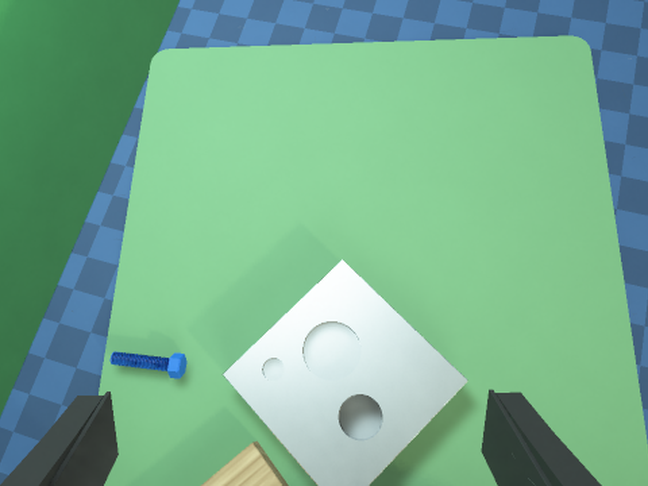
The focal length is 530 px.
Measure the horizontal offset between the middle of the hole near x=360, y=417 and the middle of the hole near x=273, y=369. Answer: 5.3 centimetres.
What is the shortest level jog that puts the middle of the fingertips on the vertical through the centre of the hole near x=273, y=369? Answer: 4.2 centimetres.
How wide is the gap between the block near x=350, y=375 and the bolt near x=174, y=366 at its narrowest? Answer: 2.7 centimetres.
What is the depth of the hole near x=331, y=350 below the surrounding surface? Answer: 0.5 centimetres.
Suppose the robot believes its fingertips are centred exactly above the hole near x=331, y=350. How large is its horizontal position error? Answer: 3.5 centimetres.
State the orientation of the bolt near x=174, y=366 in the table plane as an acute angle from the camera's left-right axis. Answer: 7°.
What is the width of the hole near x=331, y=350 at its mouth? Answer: 3.2 centimetres.
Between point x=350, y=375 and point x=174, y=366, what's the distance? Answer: 10.0 centimetres.
